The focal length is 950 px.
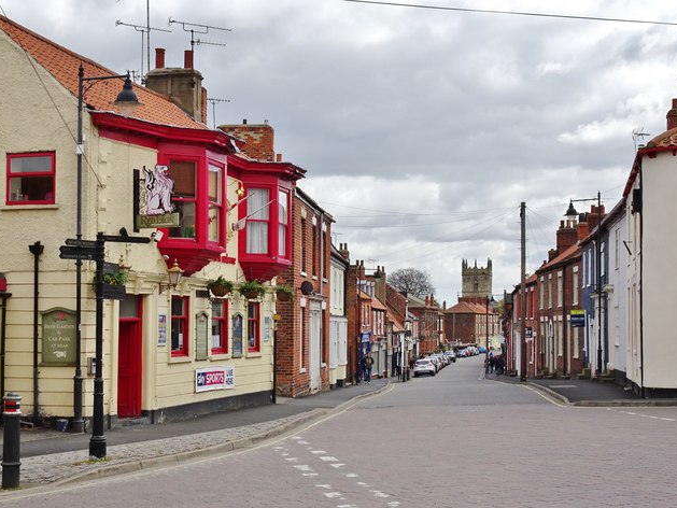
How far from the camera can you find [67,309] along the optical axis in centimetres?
1899

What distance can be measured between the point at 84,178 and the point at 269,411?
8.73 meters

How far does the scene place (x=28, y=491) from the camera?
11682 mm

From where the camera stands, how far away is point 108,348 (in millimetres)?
19503

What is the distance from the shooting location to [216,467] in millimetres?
14110

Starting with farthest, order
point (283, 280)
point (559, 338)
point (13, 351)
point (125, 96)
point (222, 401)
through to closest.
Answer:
1. point (559, 338)
2. point (283, 280)
3. point (222, 401)
4. point (13, 351)
5. point (125, 96)

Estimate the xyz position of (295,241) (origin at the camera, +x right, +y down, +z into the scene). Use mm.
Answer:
(-1485, -427, 32720)

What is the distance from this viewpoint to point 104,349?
1944 centimetres

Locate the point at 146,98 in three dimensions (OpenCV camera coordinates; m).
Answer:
(-4.97, -4.03, 24.61)

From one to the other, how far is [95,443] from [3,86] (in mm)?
9176

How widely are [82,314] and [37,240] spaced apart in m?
1.89

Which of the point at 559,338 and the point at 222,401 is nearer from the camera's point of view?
the point at 222,401

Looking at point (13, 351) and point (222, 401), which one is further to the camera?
point (222, 401)

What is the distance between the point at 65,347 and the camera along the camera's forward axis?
19.0 metres

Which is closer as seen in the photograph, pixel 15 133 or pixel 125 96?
pixel 125 96

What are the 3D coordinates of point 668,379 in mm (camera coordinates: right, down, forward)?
(10034, 3808, 28807)

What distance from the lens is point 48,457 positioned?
14542mm

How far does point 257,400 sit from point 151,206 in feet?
30.9

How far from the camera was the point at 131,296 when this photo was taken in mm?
20659

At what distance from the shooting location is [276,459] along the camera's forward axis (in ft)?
49.6

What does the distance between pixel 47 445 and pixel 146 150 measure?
23.6ft

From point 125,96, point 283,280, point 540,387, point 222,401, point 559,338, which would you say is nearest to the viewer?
point 125,96

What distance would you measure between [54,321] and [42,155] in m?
3.46
